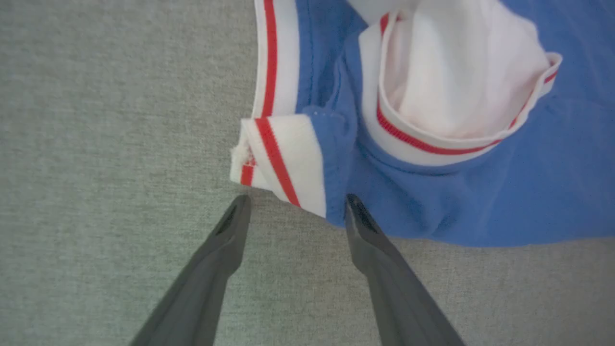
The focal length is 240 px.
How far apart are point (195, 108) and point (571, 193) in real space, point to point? I get 24.4 centimeters.
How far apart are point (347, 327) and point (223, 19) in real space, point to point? I get 16.5 centimeters.
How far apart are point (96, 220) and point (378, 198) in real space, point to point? I get 12.4 centimeters.
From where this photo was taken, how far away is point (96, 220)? The depth is 9.5 centimeters.
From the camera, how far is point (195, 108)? Maybe 10.3 centimeters.
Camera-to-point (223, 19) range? I'd say 10.7 centimeters.
